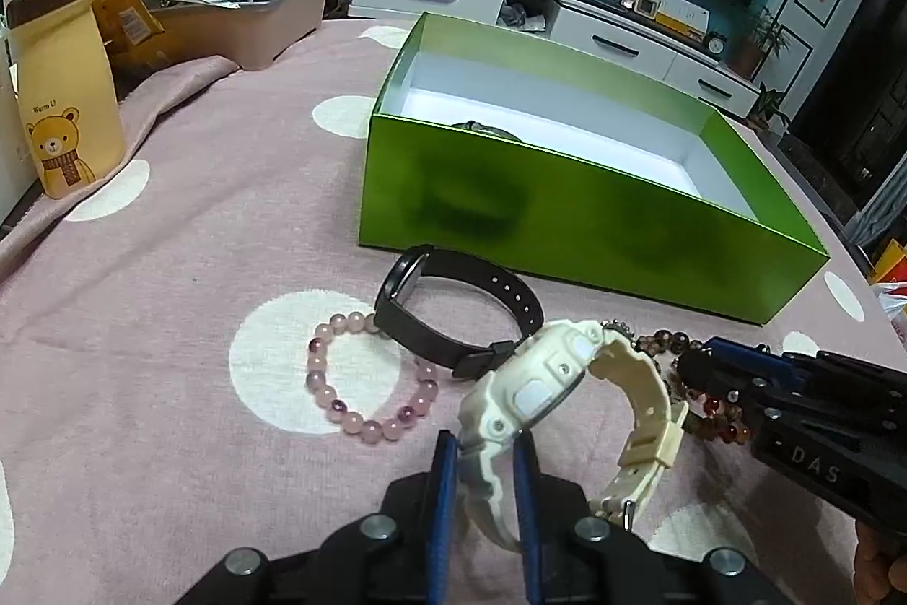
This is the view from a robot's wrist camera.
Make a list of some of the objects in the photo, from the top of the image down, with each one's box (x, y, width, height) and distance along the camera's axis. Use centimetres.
- green potted plant: [727, 8, 64, 72]; 166.2 cm
- green box: [359, 14, 469, 309]; 17.2 cm
- green potted plant: [746, 84, 44, 47]; 200.7 cm
- black smart band: [374, 245, 169, 135]; 17.1 cm
- pink bead bracelet: [305, 312, 133, 133]; 15.6 cm

